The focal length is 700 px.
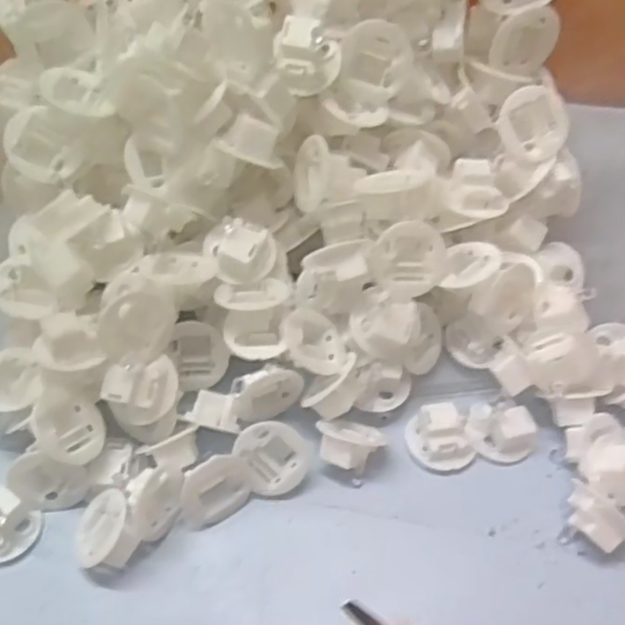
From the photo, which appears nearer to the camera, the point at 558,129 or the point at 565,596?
the point at 565,596

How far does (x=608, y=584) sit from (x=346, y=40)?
0.258 m

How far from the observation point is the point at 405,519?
30.3 centimetres

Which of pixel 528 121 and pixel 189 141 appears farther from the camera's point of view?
pixel 528 121

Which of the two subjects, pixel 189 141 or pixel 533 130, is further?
pixel 533 130

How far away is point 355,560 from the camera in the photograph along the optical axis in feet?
0.951

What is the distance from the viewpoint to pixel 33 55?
0.316m

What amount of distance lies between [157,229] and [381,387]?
0.401 ft

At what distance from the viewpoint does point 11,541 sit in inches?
11.28

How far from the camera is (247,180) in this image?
346mm

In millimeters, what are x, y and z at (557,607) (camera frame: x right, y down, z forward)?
(100, 121, 279)

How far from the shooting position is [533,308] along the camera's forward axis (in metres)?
0.328

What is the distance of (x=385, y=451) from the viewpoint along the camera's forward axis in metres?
0.321

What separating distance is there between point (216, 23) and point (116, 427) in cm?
18.2

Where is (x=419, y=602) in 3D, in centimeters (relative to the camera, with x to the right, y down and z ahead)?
(4.4, 11.9, 27.9)

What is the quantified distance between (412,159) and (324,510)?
0.546 ft

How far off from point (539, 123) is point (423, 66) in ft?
0.199

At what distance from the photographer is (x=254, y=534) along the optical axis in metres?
0.295

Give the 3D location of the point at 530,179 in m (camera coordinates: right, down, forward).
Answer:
(0.101, -0.061, 0.336)

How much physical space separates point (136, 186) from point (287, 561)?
0.174m

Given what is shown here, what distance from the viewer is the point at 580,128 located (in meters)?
0.348
